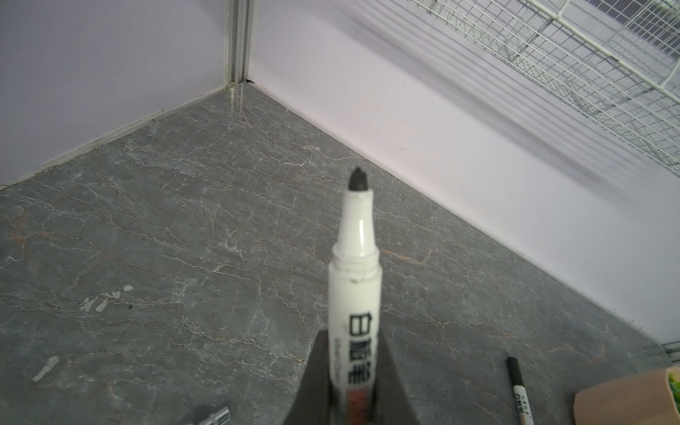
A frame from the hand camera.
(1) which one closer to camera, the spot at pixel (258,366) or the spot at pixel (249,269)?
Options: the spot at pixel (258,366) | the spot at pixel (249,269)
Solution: the spot at pixel (258,366)
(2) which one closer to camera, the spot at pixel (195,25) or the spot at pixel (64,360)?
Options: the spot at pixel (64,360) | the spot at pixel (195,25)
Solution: the spot at pixel (64,360)
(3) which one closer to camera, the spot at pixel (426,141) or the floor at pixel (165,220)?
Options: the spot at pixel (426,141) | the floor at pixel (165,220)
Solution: the floor at pixel (165,220)
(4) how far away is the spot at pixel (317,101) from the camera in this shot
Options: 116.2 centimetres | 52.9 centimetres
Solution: 52.9 centimetres
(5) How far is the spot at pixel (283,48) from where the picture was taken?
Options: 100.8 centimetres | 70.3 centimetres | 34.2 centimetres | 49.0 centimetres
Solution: 49.0 centimetres
